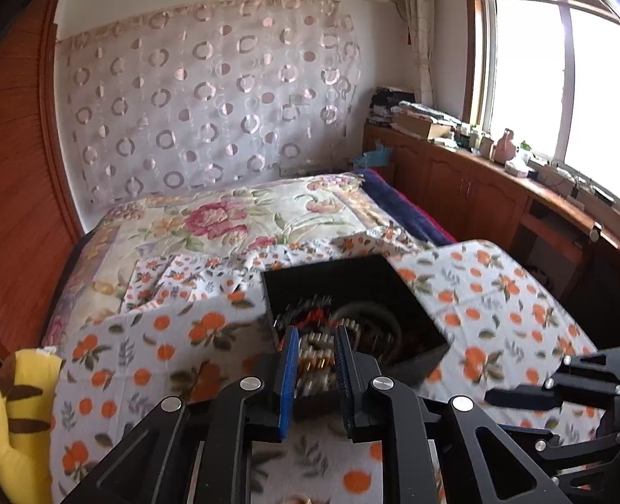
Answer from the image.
Let me know the depth of the spot at pixel (297, 430). Use centimetres. Roughly is fine. Leave out the unit.
17
Check which of the spot at pixel (379, 311) and the spot at pixel (290, 151) is farther from the camera.
spot at pixel (290, 151)
From where this photo was taken, how far away is the spot at pixel (203, 243)? Use centimetres. Roughly is fine. Leave out the unit.
87
